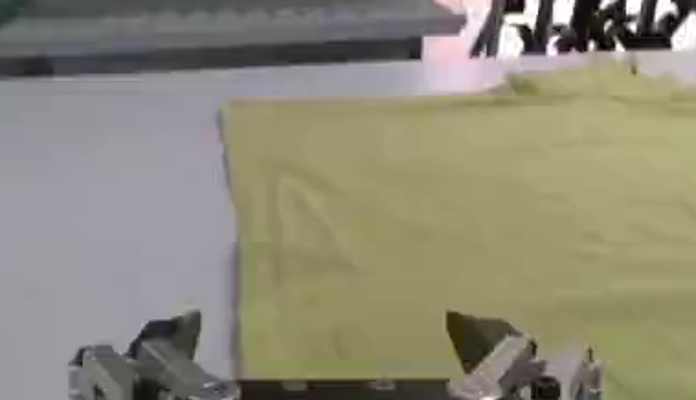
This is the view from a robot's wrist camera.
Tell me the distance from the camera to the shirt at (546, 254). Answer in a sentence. In this image, the depth of the shirt at (546, 254) is roughly 35.6 centimetres.
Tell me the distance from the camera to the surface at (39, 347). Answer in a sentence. In this image, the depth of the surface at (39, 347) is roughly 27.1 centimetres.
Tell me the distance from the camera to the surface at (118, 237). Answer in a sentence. In this image, the depth of the surface at (118, 237) is roughly 35.5 centimetres.
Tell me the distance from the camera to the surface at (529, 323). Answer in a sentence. In this image, the depth of the surface at (529, 323) is roughly 30.1 centimetres.
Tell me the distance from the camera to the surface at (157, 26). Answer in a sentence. In this image, the depth of the surface at (157, 26) is roughly 109.6 centimetres.
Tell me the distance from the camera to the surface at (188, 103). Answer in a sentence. In this image, the depth of the surface at (188, 103) is roughly 55.9 centimetres.
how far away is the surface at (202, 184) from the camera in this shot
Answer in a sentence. The z-distance from the camera to the surface at (202, 184) is 41.9 centimetres.
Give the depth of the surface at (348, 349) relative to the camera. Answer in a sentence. The surface at (348, 349) appears at a camera distance of 27.9 centimetres.
